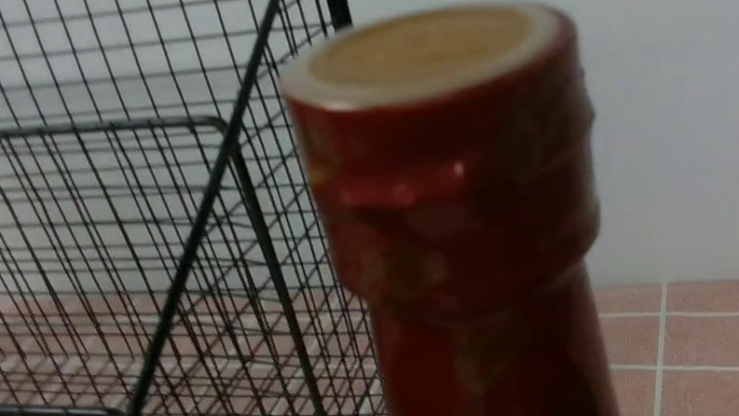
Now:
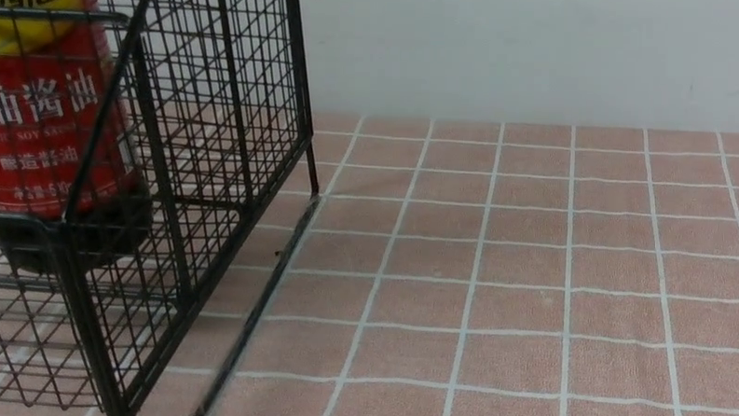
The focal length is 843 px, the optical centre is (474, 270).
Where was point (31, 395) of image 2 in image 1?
out of view
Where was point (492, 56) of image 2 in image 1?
[646, 203]
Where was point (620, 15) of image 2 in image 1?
out of view
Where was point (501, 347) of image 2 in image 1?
out of view
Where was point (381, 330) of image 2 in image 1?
out of view
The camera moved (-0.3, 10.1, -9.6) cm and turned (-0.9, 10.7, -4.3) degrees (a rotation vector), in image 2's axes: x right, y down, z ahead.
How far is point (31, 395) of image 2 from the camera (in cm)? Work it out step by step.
Same point in image 1: out of view, so can't triangulate
Depth by eye ≈ 33.3 cm
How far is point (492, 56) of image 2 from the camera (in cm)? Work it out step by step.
Same point in image 1: (646, 203)
Lens distortion: small
With the camera's turn undone = (646, 203) rotated by (0.9, -10.7, 4.3) degrees = (491, 198)
Parallax in y = 198 - 56 = 142 px
Pixels from centre = 198 - 270 = -72 px
Depth = (focal length * move down - pixels from centre * move ahead) / parallax = (843 * 10.1 - (-72) * (-9.6)) / 142 = (8514.3 - 691.2) / 142 = 7823.1 / 142 = 55.1 cm
